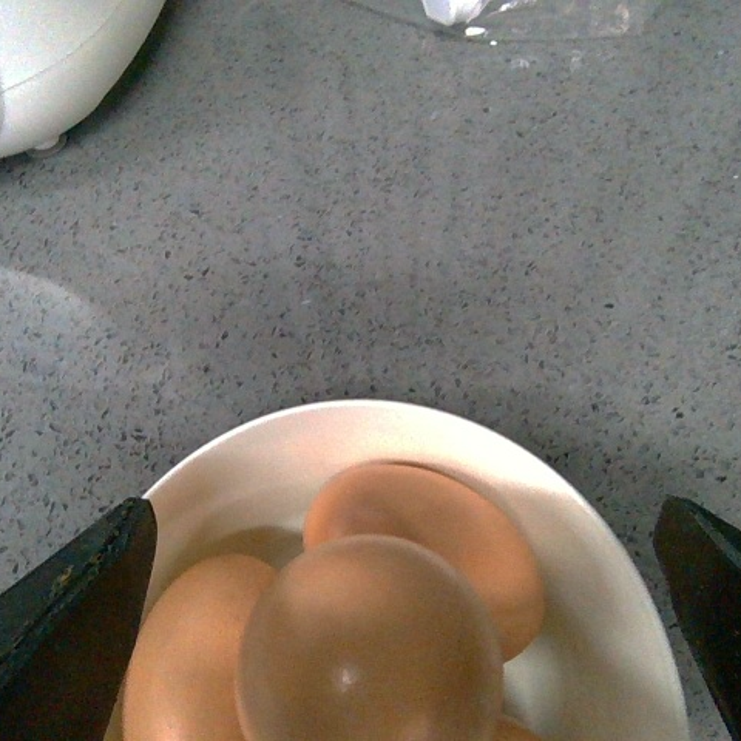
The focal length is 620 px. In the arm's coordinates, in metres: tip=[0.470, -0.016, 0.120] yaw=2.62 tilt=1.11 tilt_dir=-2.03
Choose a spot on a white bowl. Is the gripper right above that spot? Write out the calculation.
White bowl: at (596, 680)
Going straight down, the gripper lands at: (405, 616)
Gap right in the picture ≈ 0.037 m
Gap up in the picture ≈ -0.019 m
Picture right, in the arm's axes = (cos(yaw), sin(yaw)) = (cos(2.62), sin(2.62)) = (-0.867, 0.498)
Picture up, in the arm's axes = (-sin(yaw), cos(yaw)) = (-0.498, -0.867)
Move = gap right · picture right + gap up · picture up = 0.037 · (-0.867, 0.498) + (-0.019) · (-0.498, -0.867) = (-0.023, 0.035) m
New position = tip + move = (0.470, -0.016) + (-0.023, 0.035) = (0.447, 0.019) m
Distance to move = √((-0.023)² + 0.035²) = 0.042 m
Lined up (within 0.02 m)? 0.042 ≥ 0.02, so no
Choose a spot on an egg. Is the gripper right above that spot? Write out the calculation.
Egg: at (400, 500)
Going straight down, the gripper lands at: (405, 616)
Gap right in the picture ≈ 0.000 m
Gap up in the picture ≈ 0.014 m
Picture right, in the arm's axes = (cos(yaw), sin(yaw)) = (cos(2.62), sin(2.62)) = (-0.867, 0.498)
Picture up, in the arm's axes = (-sin(yaw), cos(yaw)) = (-0.498, -0.867)
Move = gap right · picture right + gap up · picture up = 0.000 · (-0.867, 0.498) + 0.014 · (-0.498, -0.867) = (-0.007, -0.012) m
New position = tip + move = (0.470, -0.016) + (-0.007, -0.012) = (0.463, -0.028) m
Distance to move = √((-0.007)² + (-0.012)²) = 0.014 m
Lined up (within 0.02 m)? 0.014 < 0.02, so yes
